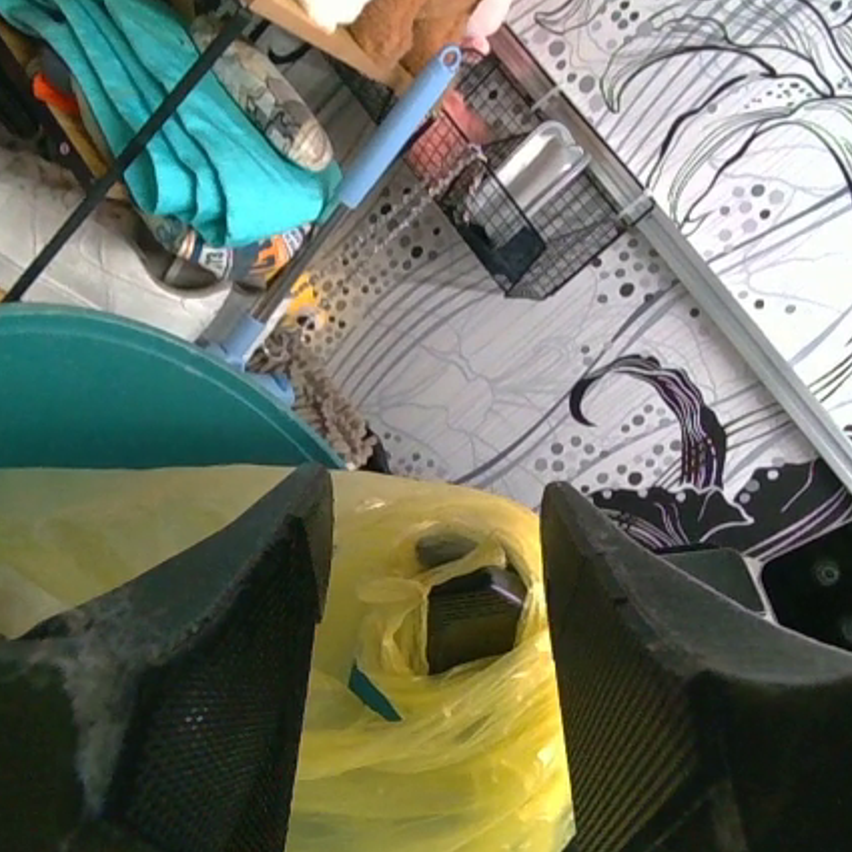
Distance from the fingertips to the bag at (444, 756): 5.5 centimetres.
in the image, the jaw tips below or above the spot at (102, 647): Above.
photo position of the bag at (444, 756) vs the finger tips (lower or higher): Lower.
